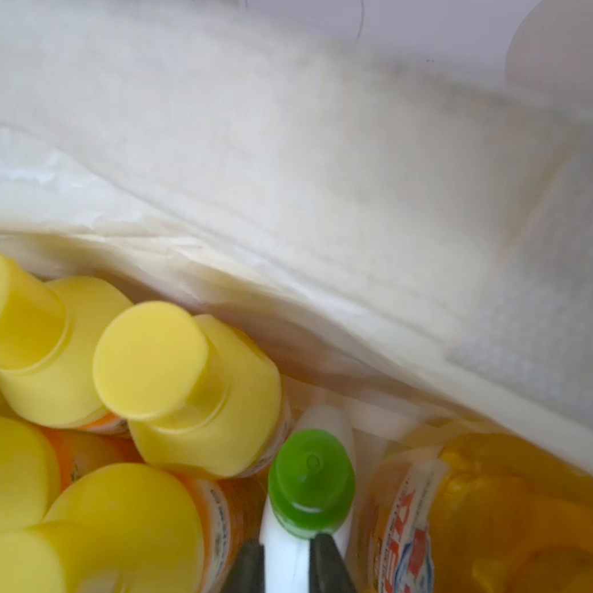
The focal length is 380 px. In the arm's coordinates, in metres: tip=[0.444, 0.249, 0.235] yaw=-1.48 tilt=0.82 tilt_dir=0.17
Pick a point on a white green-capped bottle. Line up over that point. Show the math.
White green-capped bottle: at (288, 592)
Spot straight below the gripper: (297, 541)
Error right in the image ≈ -0.004 m
Error up in the image ≈ -0.017 m
Image right, in the arm's axes = (cos(yaw), sin(yaw)) = (cos(-1.48), sin(-1.48)) = (0.091, -0.996)
Image up, in the arm's axes = (-sin(yaw), cos(yaw)) = (0.996, 0.091)
Move = error right × image right + error up × image up = -0.004 × (0.091, -0.996) + (-0.017) × (0.996, 0.091) = (-0.017, 0.002) m
New position = tip + move = (0.444, 0.249) + (-0.017, 0.002) = (0.427, 0.251) m
Distance to move = √((-0.017)² + 0.002²) = 0.017 m
Lined up already (within 0.02 m)? 0.017 < 0.02, so yes
